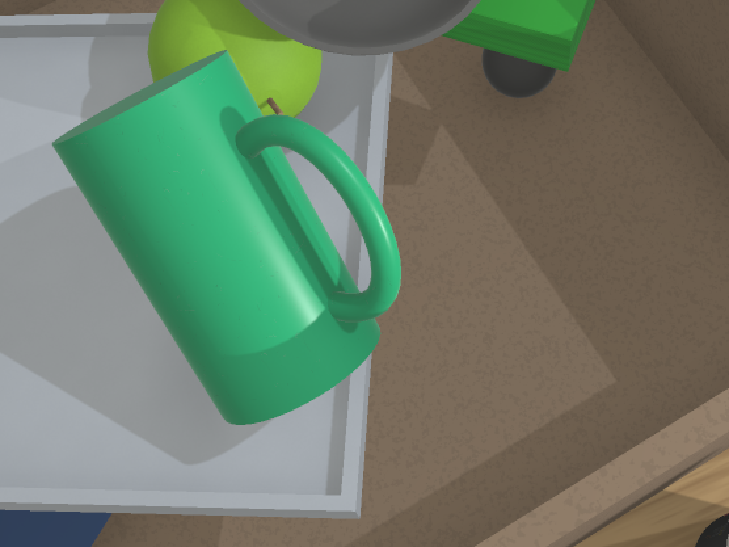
Q: Camera-to-tray at pixel (49, 301) range, in cm?
A: 46.4 cm.
Q: What's the camera-distance offset of pixel (160, 518) beyond the mug at pixel (235, 236), in cm?
A: Around 15.6 cm deeper.
Q: is pixel (159, 273) further away than 20 cm from cam
(yes/no)
A: Yes.
Q: What is the distance between the camera and pixel (584, 276), in cm?
A: 55.2 cm from the camera.
Q: Quick check: how far is the tray at pixel (49, 301) from the mug at pixel (235, 236), in cm?
A: Roughly 13.8 cm.
Q: What's the additional depth of pixel (488, 534) compared with pixel (177, 143), in cm?
A: 15.9 cm more distance.
Q: Can you tell how much farther the camera is from pixel (622, 138) than from pixel (336, 240), in cm?
A: It's 12.0 cm deeper.
